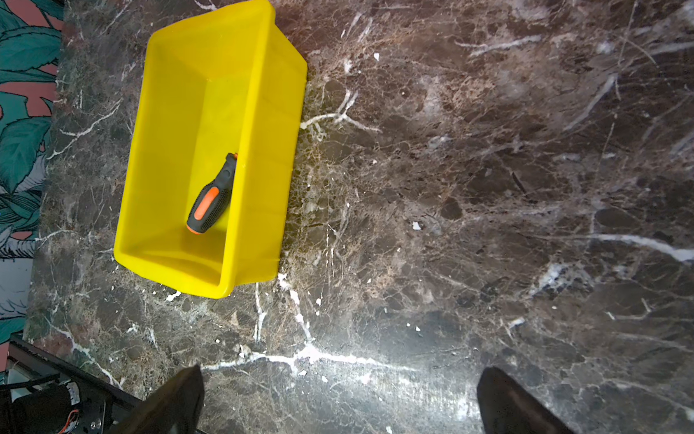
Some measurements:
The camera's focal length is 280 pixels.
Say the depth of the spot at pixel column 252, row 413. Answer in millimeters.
286 mm

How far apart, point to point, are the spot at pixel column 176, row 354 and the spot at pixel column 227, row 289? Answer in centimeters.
20.5 cm

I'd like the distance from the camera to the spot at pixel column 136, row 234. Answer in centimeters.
30.3 cm

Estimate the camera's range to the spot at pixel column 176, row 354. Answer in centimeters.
34.4 cm

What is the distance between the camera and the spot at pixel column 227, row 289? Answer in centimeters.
22.0 cm

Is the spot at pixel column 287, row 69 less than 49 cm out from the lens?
yes

